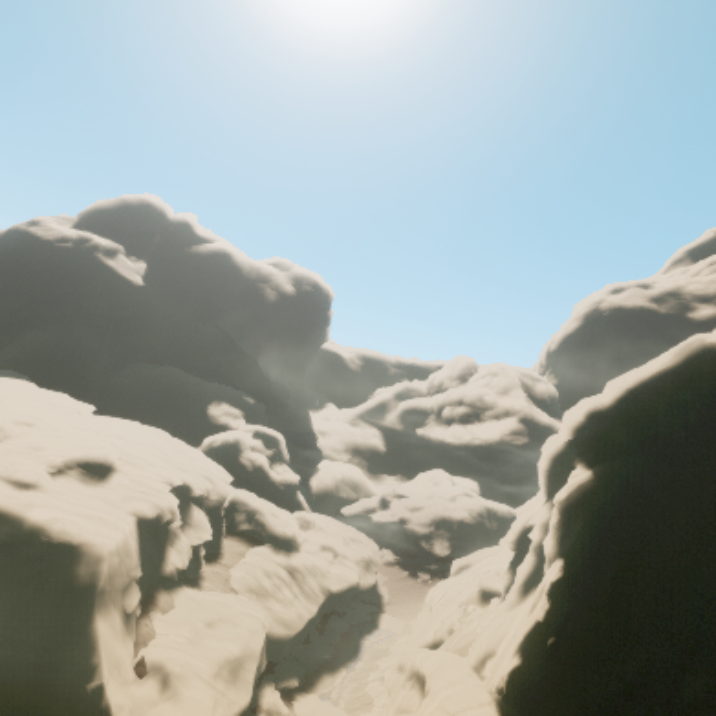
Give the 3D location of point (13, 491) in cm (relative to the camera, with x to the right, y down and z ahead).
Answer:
(-1373, 542, 2432)

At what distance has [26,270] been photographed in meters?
58.9

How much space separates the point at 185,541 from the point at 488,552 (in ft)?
71.8

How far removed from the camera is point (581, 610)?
18.8 m

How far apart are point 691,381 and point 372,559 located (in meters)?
30.2

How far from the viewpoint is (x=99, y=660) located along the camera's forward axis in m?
21.0

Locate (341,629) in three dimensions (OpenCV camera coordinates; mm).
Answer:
(-960, 17192, 36794)

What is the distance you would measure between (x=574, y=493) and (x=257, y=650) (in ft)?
54.0

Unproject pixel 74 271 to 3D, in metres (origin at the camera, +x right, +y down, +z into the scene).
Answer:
(-27.87, -8.38, 60.05)

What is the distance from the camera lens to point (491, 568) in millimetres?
35483

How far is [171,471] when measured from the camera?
106 feet

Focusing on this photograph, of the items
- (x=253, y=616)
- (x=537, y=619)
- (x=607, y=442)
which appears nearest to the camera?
(x=537, y=619)

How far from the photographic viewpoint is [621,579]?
1804 centimetres

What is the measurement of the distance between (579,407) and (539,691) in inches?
403

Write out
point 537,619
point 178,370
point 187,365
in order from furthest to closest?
point 187,365 → point 178,370 → point 537,619

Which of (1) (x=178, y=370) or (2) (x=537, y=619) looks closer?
(2) (x=537, y=619)

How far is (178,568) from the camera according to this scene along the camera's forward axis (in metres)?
28.8

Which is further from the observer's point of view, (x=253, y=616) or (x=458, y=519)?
(x=458, y=519)

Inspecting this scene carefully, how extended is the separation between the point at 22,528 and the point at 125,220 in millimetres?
58968

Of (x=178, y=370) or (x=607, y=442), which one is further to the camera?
(x=178, y=370)

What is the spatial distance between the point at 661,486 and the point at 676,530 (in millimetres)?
1451

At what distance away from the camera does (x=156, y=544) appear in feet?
93.6

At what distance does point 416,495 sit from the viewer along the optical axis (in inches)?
2376
